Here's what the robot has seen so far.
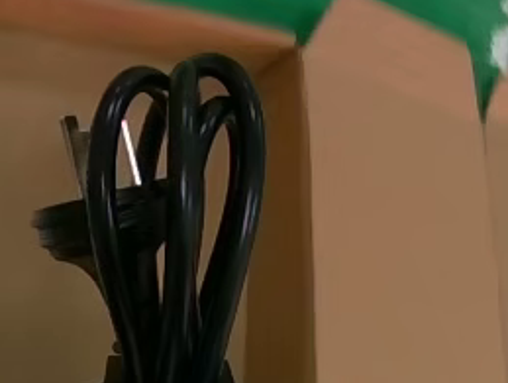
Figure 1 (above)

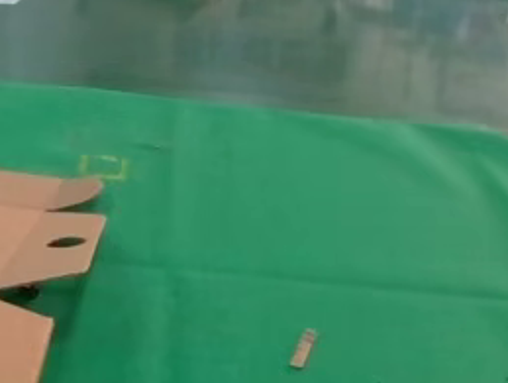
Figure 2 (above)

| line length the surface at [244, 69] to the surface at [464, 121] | 76.1 cm |
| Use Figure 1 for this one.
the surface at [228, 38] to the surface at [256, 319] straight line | 15.2 cm |
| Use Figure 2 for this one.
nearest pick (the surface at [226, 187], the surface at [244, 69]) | the surface at [226, 187] |
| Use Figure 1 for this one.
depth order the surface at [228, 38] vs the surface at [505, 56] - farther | the surface at [505, 56] |
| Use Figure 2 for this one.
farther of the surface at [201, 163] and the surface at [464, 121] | the surface at [464, 121] |
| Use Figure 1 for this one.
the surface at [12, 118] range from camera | 38.9 cm |
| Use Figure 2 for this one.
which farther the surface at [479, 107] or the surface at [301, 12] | the surface at [301, 12] |
